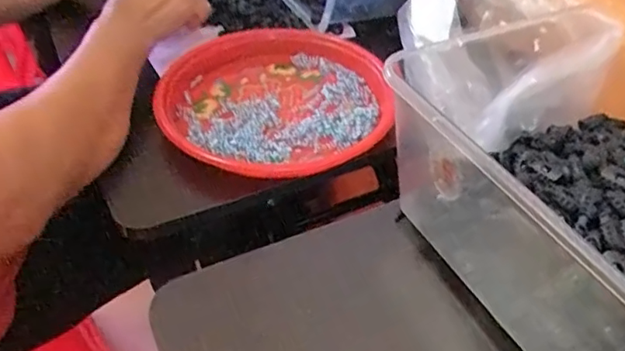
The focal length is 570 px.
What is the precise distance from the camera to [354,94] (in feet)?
2.03

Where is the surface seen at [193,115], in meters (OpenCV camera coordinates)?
(-0.124, -0.063, 0.599)

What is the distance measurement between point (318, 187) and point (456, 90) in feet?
0.53

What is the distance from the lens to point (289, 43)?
69.8cm

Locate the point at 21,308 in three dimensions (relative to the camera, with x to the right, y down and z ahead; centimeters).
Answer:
(-31.1, 14.3, 61.2)

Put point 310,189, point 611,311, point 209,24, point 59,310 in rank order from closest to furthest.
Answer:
point 611,311
point 310,189
point 59,310
point 209,24

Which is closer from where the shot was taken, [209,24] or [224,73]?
[224,73]

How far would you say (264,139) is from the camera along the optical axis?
0.56m

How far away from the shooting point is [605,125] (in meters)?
0.55

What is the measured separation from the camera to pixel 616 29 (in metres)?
0.51

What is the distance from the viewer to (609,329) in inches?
13.70

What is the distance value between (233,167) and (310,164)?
0.233 ft

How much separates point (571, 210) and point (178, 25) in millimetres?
530

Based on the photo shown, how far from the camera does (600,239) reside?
14.58 inches

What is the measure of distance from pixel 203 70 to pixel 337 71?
0.16 meters

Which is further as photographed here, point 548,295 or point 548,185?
point 548,185

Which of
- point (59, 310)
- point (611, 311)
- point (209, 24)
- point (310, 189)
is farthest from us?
point (209, 24)

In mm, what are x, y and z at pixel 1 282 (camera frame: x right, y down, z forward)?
(-315, 108, 579)

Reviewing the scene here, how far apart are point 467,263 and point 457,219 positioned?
0.04 metres

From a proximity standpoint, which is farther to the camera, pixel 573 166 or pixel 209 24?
pixel 209 24

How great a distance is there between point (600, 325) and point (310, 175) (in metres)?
0.27

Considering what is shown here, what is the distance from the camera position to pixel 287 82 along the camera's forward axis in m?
0.66

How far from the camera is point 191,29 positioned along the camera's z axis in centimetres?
72.8
